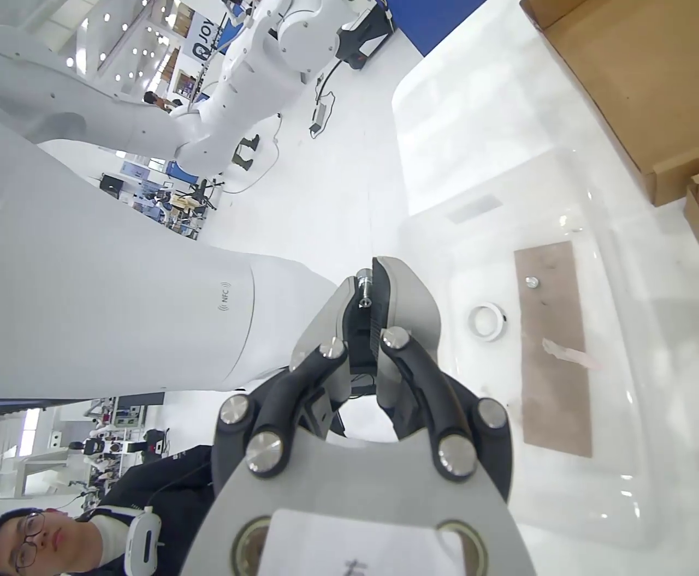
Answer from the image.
Where along the depth axis is the small silver nut at (531, 282), counting from the camera? -> Roughly 11.8 inches
So how far away from us is the brown card at (554, 382) in this picture? -> Roughly 10.4 inches
Estimate how far from the lens the pale translucent scrap at (568, 355) is. -> Roughly 10.3 inches
Is pixel (360, 244) nearer to the camera than the small metal bolt at (363, 282), or the other way round? -> The small metal bolt at (363, 282)
Camera distance of pixel (623, 346)? -> Roughly 9.2 inches
